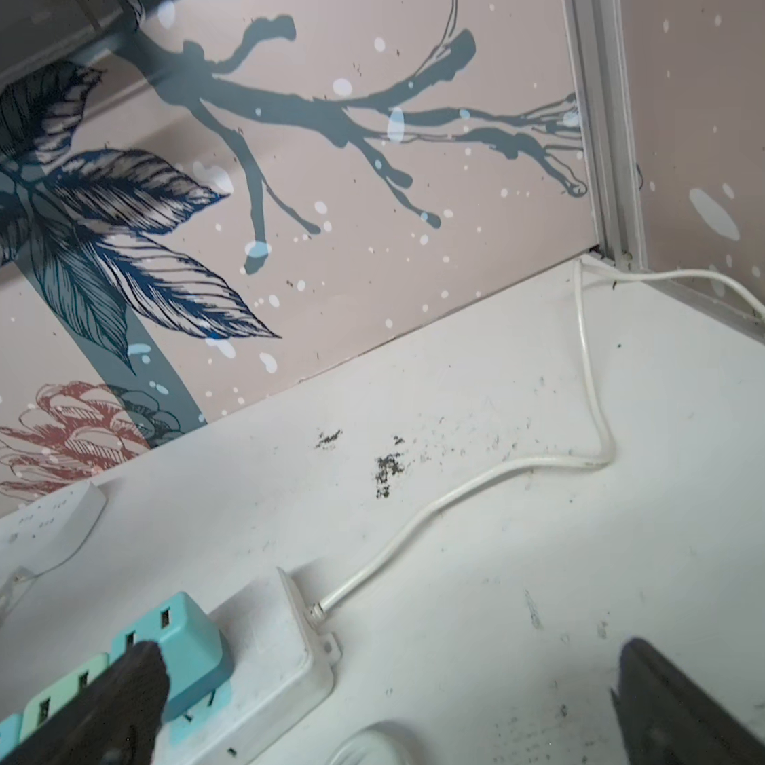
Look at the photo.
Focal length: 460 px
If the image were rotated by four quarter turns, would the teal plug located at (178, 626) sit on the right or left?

Left

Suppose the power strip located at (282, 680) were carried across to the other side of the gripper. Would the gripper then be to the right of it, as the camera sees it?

No

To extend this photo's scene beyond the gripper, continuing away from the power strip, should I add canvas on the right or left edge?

Right

